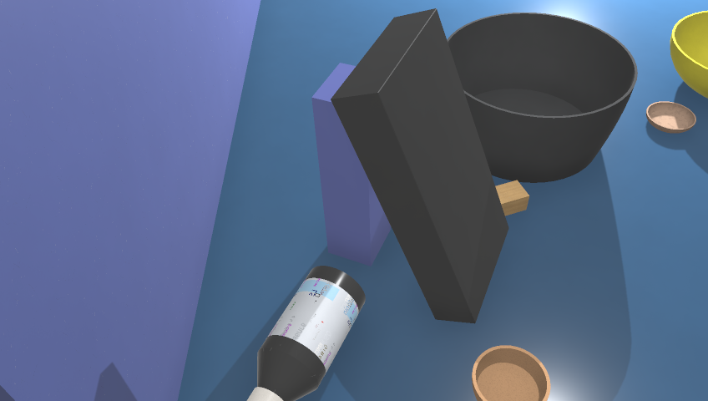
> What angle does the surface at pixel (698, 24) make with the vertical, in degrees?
About 17 deg.
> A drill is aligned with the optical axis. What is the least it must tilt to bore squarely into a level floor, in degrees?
About 45 deg.
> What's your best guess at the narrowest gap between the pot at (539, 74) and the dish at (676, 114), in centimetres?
About 5.9 cm.
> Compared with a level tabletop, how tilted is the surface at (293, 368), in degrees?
About 41 deg.
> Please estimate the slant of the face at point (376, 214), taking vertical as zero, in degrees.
About 0 deg.
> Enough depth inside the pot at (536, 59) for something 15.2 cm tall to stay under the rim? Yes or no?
No.
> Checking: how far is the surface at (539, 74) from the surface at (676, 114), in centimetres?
About 17.4 cm.
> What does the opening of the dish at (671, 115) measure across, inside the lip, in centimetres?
About 5.3 cm.
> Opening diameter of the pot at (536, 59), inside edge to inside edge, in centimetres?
About 20.7 cm.
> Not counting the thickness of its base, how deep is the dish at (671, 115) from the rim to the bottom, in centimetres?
About 0.9 cm.
